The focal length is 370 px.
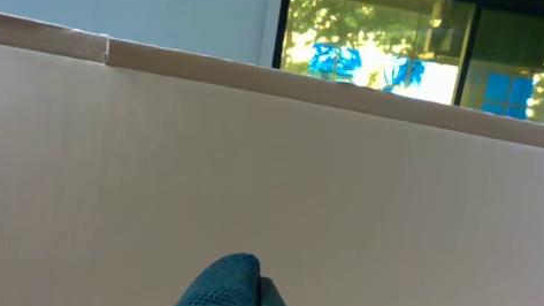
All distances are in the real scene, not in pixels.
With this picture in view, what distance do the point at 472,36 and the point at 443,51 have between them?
0.627ft

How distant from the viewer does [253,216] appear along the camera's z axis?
497mm

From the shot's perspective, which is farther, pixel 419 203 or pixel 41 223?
pixel 419 203

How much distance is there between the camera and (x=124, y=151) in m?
0.46

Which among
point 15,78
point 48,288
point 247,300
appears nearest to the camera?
point 247,300

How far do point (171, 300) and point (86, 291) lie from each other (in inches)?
4.47

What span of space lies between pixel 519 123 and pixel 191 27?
1.83 meters

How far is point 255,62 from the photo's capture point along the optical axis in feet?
6.99

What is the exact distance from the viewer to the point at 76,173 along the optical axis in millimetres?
454

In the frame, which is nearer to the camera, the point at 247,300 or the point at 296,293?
the point at 247,300

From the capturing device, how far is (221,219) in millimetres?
491

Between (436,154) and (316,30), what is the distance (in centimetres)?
191.8

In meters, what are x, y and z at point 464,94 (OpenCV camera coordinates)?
(1.241, -0.376, 2.484)

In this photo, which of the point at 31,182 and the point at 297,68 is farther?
the point at 297,68

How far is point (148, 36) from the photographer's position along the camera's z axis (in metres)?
2.02

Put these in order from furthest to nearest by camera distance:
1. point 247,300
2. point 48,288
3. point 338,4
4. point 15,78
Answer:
1. point 338,4
2. point 48,288
3. point 15,78
4. point 247,300

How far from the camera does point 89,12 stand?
1955 mm

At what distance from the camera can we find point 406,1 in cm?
233.5

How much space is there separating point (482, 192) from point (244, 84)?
0.37 m

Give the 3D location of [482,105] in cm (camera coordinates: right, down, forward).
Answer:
(137.9, -31.3, 252.0)

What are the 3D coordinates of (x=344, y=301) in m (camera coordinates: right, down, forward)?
(0.104, 0.216, 0.539)

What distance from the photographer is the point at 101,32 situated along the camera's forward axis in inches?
78.08

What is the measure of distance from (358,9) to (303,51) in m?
0.41
